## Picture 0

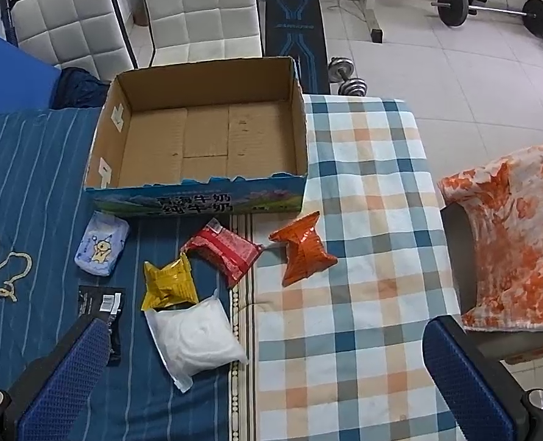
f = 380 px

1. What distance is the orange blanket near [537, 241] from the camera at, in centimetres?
~57.0 centimetres.
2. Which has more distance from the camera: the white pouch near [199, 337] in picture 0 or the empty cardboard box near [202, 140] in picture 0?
The empty cardboard box.
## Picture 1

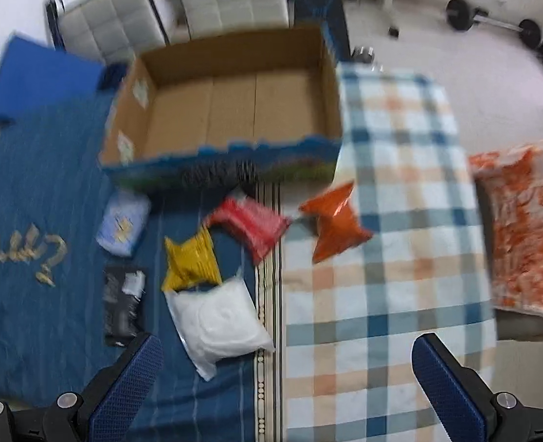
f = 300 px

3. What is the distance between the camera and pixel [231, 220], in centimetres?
~42.0 centimetres.
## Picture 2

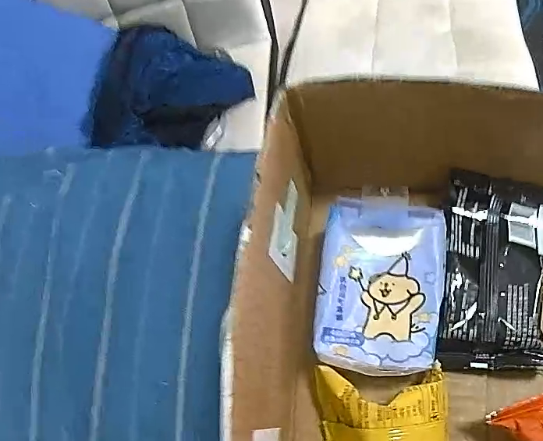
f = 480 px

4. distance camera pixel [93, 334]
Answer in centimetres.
~32.9 centimetres.
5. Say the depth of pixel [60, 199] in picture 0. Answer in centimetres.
~61.9 centimetres.
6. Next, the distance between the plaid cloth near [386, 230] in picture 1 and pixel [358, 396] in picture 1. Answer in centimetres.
~23.8 centimetres.
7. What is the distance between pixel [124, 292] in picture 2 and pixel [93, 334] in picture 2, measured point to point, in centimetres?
~3.8 centimetres.
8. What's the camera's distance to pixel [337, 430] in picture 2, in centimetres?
~24.3 centimetres.
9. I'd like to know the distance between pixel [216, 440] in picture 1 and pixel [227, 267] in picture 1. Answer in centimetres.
~25.7 centimetres.
